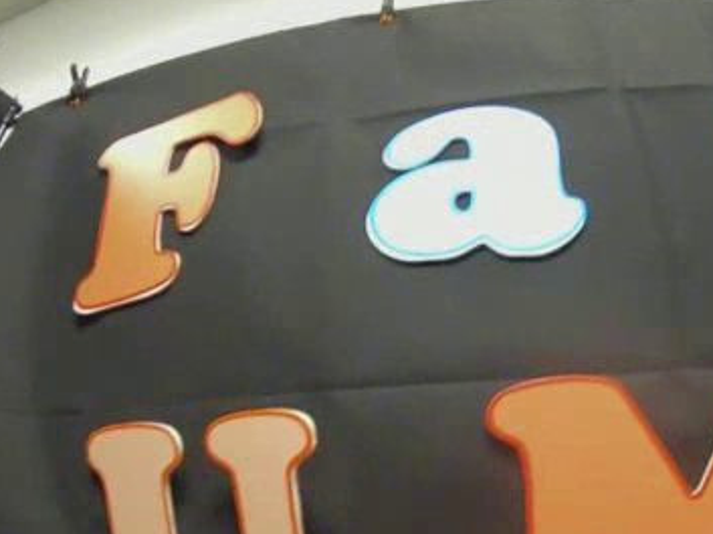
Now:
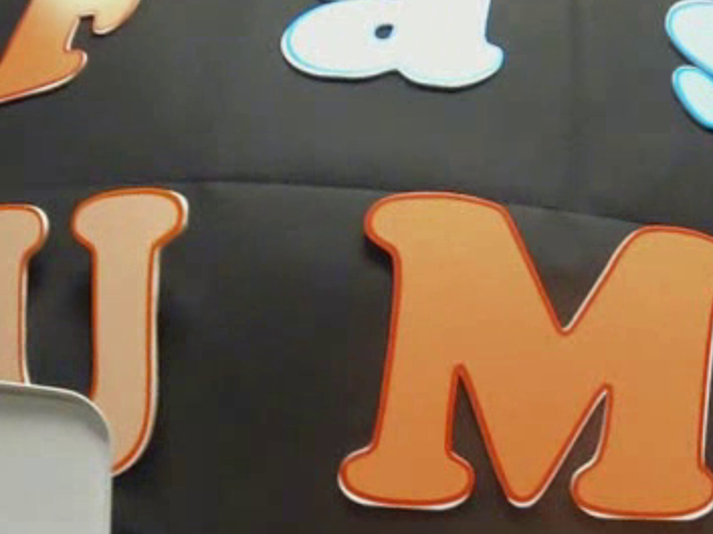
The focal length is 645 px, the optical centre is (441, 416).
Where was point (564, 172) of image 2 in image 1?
[668, 326]
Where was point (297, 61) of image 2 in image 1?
[387, 248]
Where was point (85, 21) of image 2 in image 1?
[168, 216]
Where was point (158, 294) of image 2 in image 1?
[300, 511]
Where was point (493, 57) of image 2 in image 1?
[576, 212]
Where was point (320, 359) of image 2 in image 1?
out of view
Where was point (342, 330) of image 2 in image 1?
[484, 519]
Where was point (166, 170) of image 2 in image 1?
[285, 380]
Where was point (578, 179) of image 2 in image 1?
[683, 330]
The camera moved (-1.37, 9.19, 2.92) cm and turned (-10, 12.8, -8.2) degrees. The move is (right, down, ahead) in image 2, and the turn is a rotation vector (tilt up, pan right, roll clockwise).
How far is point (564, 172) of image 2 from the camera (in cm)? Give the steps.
In image 1: (668, 326)
Lens distortion: too large to triangulate
Estimated depth ≈ 62.5 cm
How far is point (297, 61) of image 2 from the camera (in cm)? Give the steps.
In image 1: (387, 248)
Lens distortion: too large to triangulate
Estimated depth ≈ 62.3 cm
